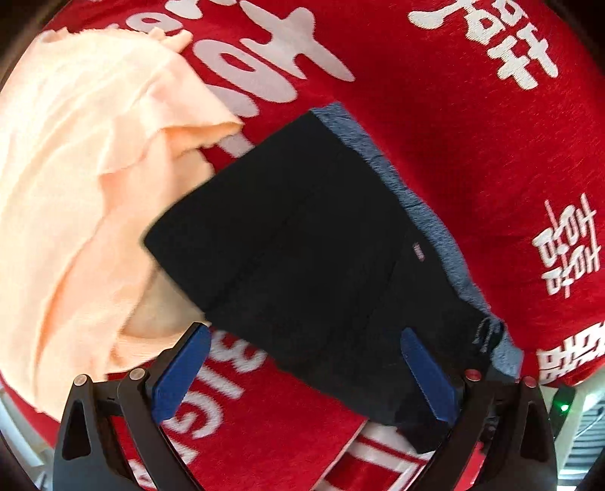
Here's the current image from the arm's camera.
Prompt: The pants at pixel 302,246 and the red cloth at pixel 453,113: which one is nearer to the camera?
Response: the pants

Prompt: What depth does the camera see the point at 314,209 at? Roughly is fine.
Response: 13 centimetres

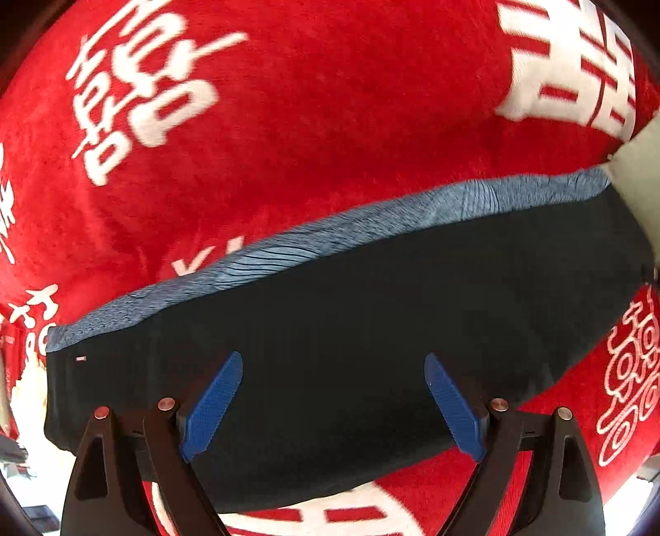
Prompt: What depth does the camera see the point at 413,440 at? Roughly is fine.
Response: 14 centimetres

